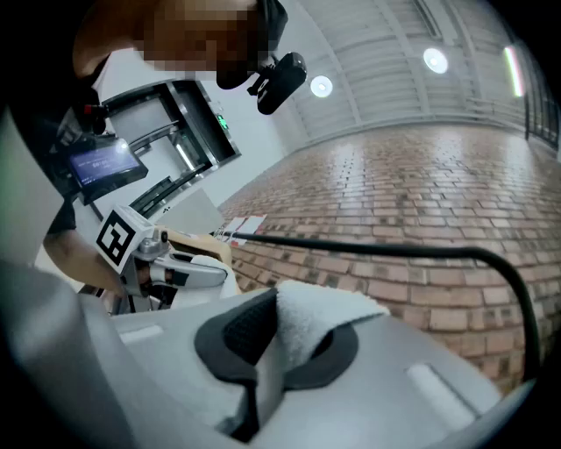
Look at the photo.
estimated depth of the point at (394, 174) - 676 millimeters
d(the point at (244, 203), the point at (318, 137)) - 2989 millimeters
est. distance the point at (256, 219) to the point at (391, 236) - 798 millimeters
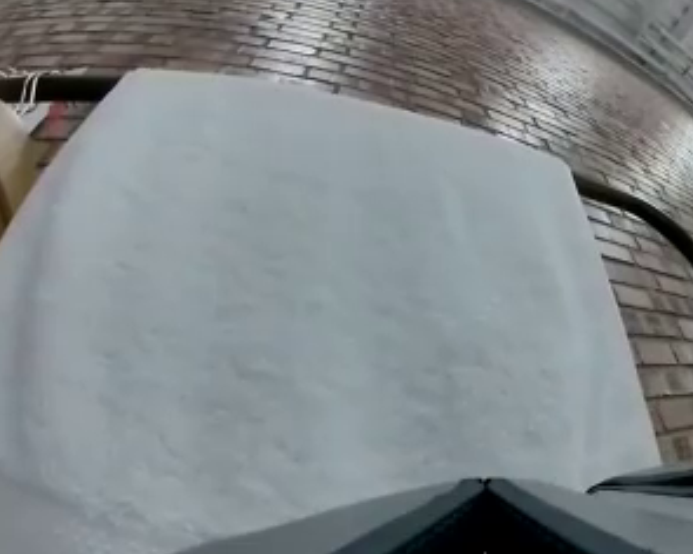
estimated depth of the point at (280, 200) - 213 millimeters
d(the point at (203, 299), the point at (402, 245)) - 109 millimeters
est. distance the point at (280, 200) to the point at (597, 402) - 223 millimeters
